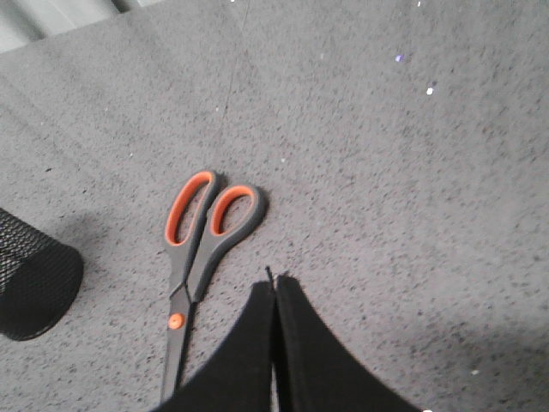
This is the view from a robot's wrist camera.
Operator: If I drew a straight line from the spot at pixel (204, 349) to the spot at pixel (530, 183), how long would it be, in centimetres?
Robot: about 21.9 centimeters
Operator: Farther one, the spot at pixel (479, 50) or the spot at pixel (530, 183)?
Robot: the spot at pixel (479, 50)
Operator: Tell me the distance from the viewpoint to the spot at pixel (217, 284). Report lengths in centimetres.
Robot: about 28.7 centimeters
